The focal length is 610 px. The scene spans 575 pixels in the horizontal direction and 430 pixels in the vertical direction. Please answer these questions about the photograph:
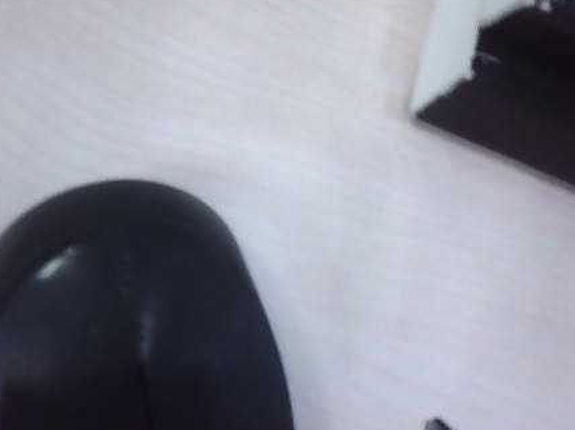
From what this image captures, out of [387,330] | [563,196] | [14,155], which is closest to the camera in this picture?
[14,155]

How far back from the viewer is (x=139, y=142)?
150mm

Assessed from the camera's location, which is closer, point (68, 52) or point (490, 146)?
point (68, 52)

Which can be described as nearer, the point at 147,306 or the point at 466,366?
the point at 147,306

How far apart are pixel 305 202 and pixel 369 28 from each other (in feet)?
0.18

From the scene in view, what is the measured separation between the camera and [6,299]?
11.5 cm

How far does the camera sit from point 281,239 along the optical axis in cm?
15.9

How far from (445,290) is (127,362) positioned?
0.305ft

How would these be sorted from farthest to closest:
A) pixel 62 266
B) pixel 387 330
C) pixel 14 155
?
1. pixel 387 330
2. pixel 14 155
3. pixel 62 266

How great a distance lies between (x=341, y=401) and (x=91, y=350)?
7.0cm

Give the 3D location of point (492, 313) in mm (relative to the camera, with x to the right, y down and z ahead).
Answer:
(57, 27, 177)

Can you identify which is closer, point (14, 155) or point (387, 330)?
point (14, 155)

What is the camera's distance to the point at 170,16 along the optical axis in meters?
0.16

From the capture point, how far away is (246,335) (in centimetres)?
12.8

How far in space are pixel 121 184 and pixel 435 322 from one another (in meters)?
0.09

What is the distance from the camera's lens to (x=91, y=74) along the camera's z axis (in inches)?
5.84

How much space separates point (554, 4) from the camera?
13.6 centimetres

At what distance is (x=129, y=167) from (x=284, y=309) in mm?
53

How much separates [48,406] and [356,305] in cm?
8.1

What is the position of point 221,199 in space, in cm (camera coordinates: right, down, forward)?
(-1.7, -0.4, 15.5)

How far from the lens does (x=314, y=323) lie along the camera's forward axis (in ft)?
0.52

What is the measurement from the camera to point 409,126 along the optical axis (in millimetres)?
176

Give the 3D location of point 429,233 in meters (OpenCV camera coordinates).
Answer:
(0.040, 0.005, 0.174)
